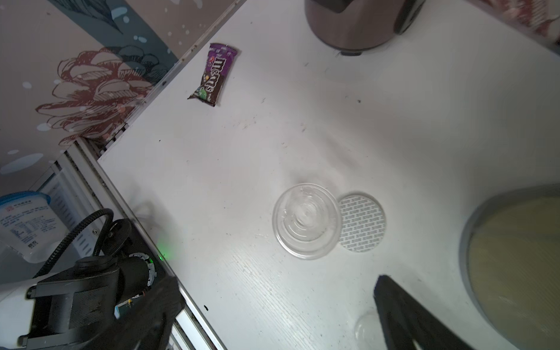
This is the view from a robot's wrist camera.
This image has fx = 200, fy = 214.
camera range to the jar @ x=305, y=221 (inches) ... 13.7
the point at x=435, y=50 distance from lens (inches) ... 14.1
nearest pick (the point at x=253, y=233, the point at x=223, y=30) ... point at x=253, y=233
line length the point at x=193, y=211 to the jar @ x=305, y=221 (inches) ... 8.3
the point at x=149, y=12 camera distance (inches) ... 15.1
